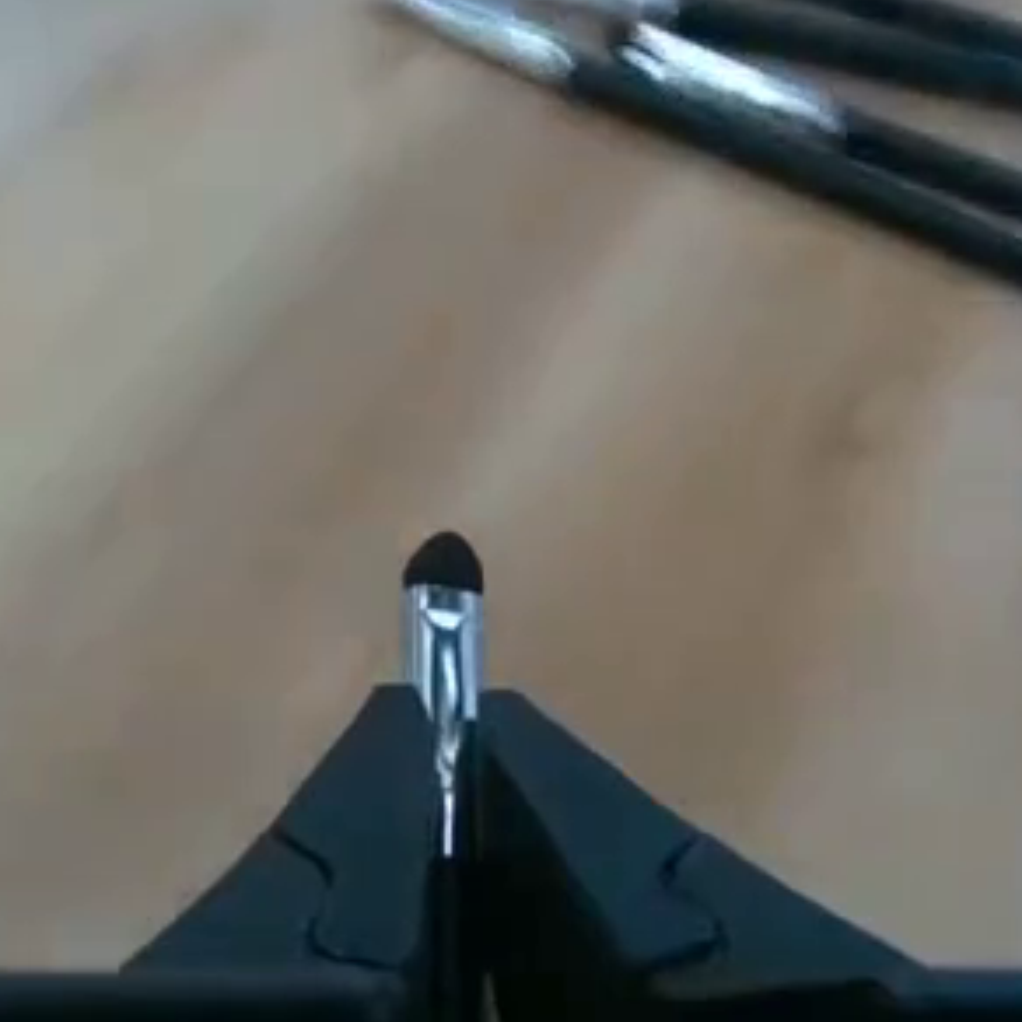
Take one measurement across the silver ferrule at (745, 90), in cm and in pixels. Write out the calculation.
Real size ~ 3.6 cm
Edge pixels: (624, 42), (845, 130)
Size in the image = sqrt((845 - 624)**2 + (130 - 42)**2) = 238 px
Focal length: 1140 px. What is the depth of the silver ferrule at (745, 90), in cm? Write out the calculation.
Depth = focal length * real size / size in the image = 1140 * 3.6 / 238 = 17.2 cm
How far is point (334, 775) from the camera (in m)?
0.085
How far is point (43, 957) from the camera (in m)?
0.103
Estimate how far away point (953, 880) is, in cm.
10.7
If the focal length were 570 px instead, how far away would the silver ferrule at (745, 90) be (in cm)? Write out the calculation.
Depth = focal length * real size / size in the image = 570 * 3.6 / 238 = 8.6 cm
